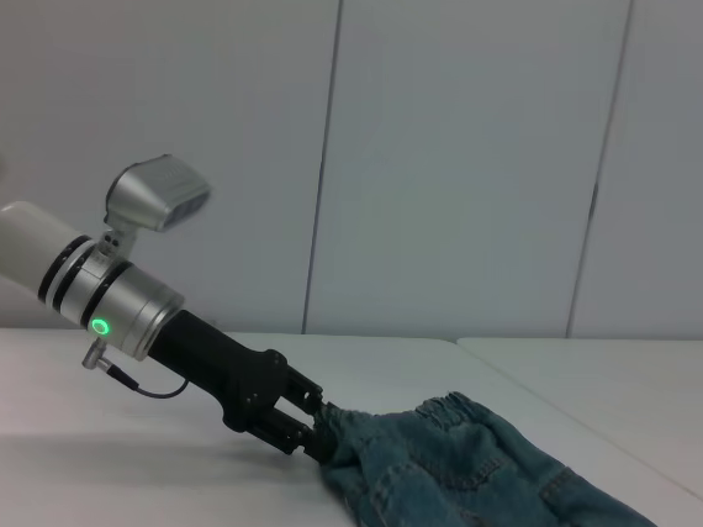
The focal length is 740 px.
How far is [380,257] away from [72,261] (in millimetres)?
478

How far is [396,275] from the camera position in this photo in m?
0.943

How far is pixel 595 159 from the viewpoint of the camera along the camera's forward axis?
96.1cm

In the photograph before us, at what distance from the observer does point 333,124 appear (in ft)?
2.824

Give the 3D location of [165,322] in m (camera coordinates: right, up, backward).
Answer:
(-0.128, -0.041, -0.520)

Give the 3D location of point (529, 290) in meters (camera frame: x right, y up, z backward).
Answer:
(0.240, -0.037, -0.999)

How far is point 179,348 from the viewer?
52.0cm

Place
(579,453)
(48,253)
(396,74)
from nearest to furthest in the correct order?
(48,253), (579,453), (396,74)

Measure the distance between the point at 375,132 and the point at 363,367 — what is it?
0.898 feet

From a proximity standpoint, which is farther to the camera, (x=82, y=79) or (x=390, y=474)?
(x=82, y=79)

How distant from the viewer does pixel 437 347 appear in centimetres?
93.4

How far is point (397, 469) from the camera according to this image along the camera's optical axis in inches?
20.14

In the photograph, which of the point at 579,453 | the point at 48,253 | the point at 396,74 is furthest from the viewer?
the point at 396,74

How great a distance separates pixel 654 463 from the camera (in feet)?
2.156

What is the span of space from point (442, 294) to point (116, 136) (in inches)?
17.25

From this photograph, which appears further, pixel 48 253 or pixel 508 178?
pixel 508 178

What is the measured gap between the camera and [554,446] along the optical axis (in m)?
0.672

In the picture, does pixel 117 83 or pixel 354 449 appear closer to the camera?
pixel 354 449

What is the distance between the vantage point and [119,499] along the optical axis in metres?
0.502

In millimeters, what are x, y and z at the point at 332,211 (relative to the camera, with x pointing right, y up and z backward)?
(-23, 62, -895)

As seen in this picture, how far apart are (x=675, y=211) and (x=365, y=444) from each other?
67.7 cm

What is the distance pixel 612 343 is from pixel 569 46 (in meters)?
0.419

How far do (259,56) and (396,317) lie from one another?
1.197 feet
